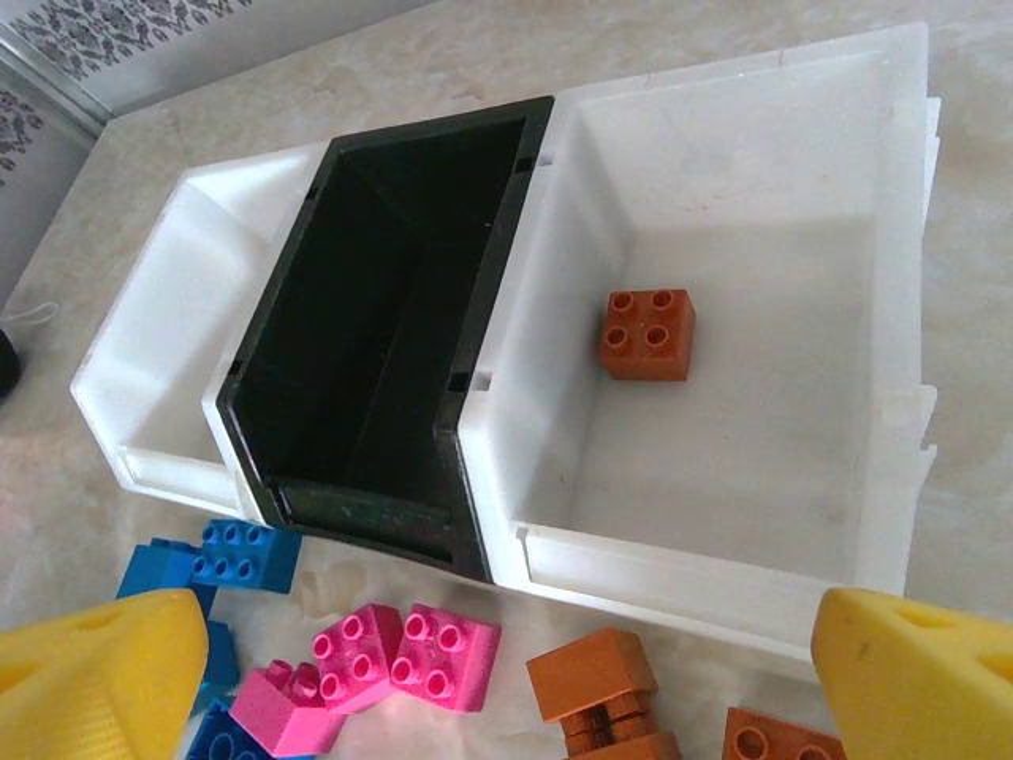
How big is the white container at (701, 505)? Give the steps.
True size ≈ 18.4 cm
Edge pixels: (697, 67), (697, 632)
Apparent size = 632 - 67 = 565 px
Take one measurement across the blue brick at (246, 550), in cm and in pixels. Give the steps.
True size ≈ 2.9 cm
Edge pixels: (241, 588), (251, 524)
Apparent size = √((251 - 241)² + (588 - 524)²) = 65 px
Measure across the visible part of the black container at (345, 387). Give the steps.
True size ≈ 18.1 cm
Edge pixels: (346, 540), (402, 126)
Apparent size = √((402 - 346)² + (540 - 126)²) = 418 px
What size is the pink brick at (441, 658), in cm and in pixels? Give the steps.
True size ≈ 3.5 cm
Edge pixels: (401, 647), (489, 672)
Apparent size = √((489 - 401)² + (672 - 647)²) = 91 px
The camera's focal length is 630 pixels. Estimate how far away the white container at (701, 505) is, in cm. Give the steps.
Depth = focal length × true size / apparent size = 630 × 18.4 / 565 = 20.5 cm
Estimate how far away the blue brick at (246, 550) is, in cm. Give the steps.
Depth = focal length × true size / apparent size = 630 × 2.9 / 65 = 28.1 cm
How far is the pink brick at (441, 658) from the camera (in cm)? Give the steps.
Depth = focal length × true size / apparent size = 630 × 3.5 / 91 = 24.2 cm
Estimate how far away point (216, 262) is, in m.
0.37
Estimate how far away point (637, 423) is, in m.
0.25
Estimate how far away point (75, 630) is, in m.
0.08
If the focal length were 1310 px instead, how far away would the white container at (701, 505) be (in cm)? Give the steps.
Depth = focal length × true size / apparent size = 1310 × 18.4 / 565 = 42.7 cm
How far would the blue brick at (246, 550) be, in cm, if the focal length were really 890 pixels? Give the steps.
Depth = focal length × true size / apparent size = 890 × 2.9 / 65 = 39.7 cm
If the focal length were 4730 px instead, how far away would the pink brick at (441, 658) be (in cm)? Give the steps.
Depth = focal length × true size / apparent size = 4730 × 3.5 / 91 = 181.9 cm
